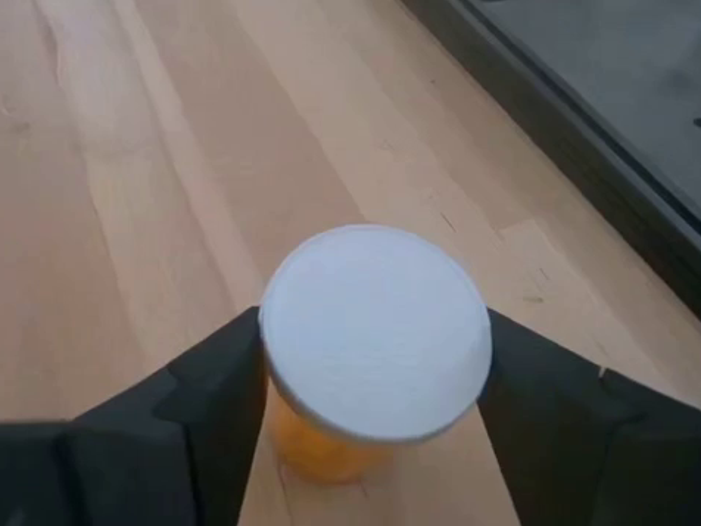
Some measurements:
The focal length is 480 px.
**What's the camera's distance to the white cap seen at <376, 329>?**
107 mm

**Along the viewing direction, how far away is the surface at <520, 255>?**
209 mm

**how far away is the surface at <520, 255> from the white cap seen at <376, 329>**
124 mm

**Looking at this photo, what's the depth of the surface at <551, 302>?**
197 mm

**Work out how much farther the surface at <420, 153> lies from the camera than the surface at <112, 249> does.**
62 mm

